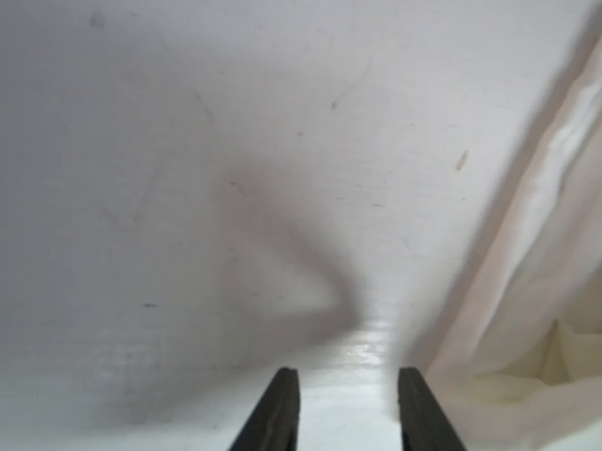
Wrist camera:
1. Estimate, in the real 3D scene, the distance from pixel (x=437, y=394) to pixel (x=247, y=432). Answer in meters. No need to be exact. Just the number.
0.08
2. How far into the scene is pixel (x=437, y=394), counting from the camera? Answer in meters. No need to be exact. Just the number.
0.12
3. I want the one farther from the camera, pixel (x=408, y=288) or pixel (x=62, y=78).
pixel (x=408, y=288)
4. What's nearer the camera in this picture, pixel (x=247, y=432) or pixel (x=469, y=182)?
pixel (x=247, y=432)
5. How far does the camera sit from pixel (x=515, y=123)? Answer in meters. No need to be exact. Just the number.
0.10
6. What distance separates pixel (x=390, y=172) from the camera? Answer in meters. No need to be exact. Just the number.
0.10
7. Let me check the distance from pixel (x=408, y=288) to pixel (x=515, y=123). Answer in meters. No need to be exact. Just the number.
0.07
